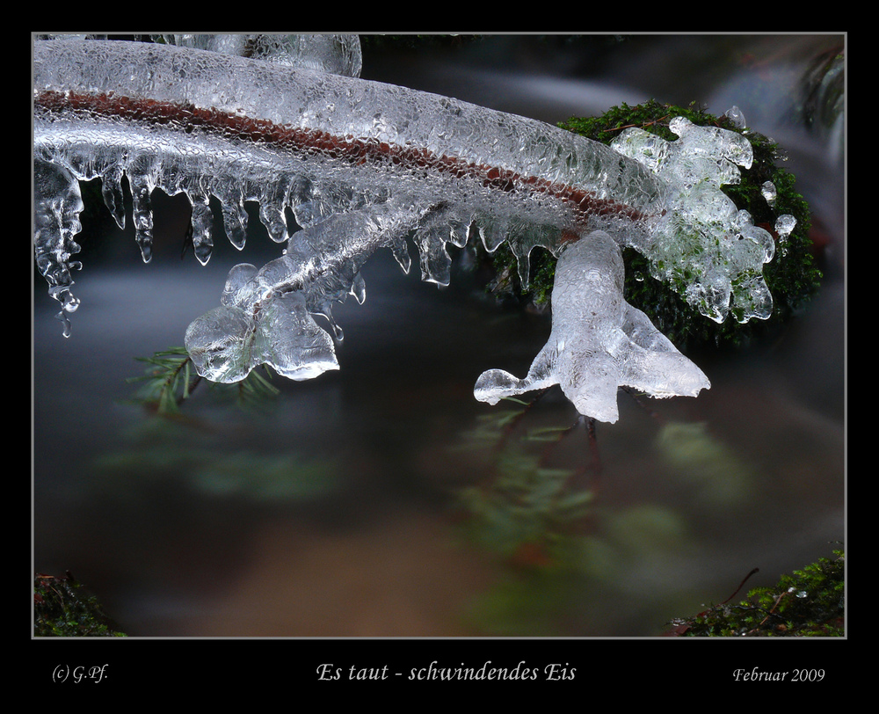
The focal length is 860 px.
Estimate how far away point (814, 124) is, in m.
0.404
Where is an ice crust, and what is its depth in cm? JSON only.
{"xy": [387, 205], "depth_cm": 30.8}
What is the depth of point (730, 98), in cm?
42.1
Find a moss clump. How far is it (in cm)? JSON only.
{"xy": [660, 295], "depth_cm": 35.7}
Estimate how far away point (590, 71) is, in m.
0.442
